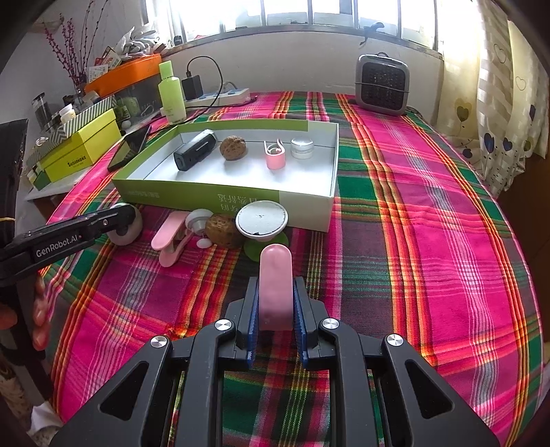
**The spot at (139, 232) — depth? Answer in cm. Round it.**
17 cm

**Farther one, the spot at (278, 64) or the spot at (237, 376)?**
the spot at (278, 64)

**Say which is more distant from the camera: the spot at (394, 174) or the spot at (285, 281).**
the spot at (394, 174)

